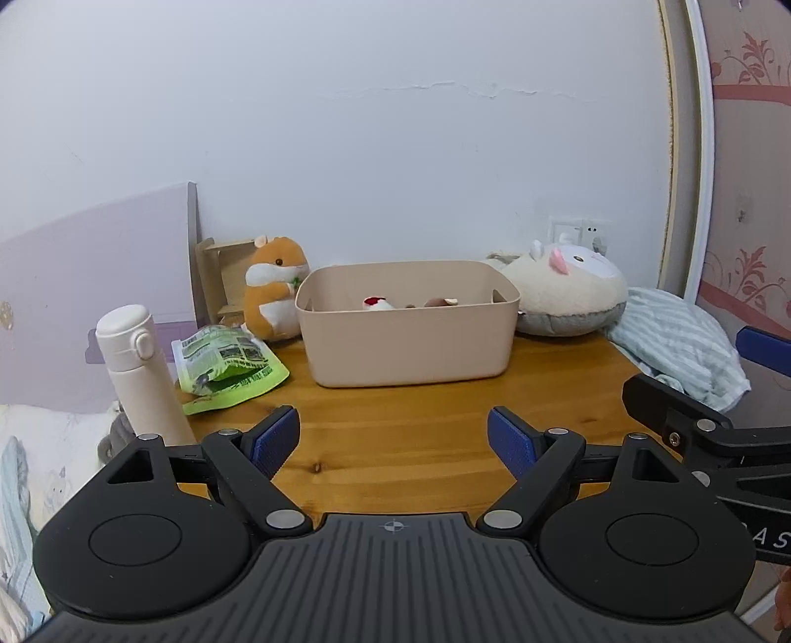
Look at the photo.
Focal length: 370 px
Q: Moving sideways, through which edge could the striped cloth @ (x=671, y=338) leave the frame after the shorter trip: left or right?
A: Right.
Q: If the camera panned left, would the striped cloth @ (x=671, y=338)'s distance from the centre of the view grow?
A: Yes.
